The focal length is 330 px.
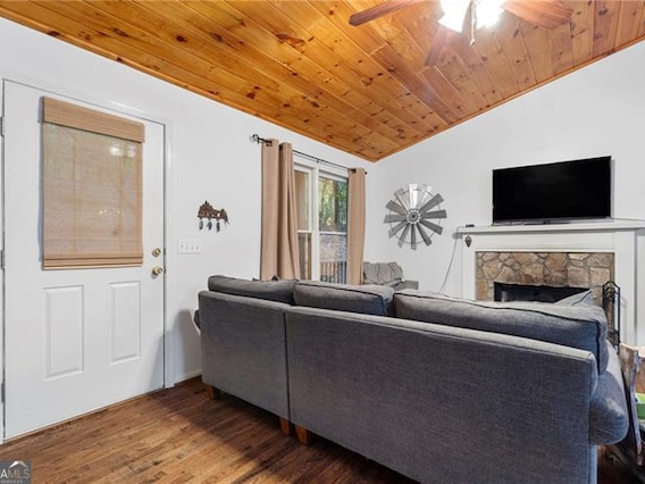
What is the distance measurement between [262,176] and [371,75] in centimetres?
132

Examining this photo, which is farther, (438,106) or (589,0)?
(438,106)

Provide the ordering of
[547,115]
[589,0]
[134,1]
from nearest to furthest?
[134,1] < [589,0] < [547,115]

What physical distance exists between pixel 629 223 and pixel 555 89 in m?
1.58

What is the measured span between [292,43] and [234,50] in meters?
0.41

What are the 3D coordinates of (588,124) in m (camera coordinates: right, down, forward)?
(2.72, -1.20, 3.39)

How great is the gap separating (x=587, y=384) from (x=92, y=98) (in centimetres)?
282

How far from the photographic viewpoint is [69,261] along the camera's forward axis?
1.99 m

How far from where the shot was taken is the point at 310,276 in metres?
3.89

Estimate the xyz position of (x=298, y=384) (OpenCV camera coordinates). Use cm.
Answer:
(-13, 75, 174)

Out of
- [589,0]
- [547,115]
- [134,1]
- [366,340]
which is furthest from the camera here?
[547,115]

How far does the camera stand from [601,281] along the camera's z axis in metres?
3.26

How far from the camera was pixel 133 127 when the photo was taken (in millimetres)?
2266

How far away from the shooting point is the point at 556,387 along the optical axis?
1049mm

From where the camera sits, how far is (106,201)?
2145 mm

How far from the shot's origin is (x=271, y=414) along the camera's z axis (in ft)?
6.86

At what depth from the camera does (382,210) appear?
4.80 meters

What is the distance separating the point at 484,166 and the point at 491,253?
3.45 feet

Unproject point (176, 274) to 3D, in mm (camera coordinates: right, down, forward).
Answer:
(-1106, 245, 2523)

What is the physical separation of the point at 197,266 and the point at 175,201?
1.74ft

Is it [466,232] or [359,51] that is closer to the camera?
[359,51]

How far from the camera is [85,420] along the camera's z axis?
2.00m

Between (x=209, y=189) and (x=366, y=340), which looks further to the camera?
(x=209, y=189)
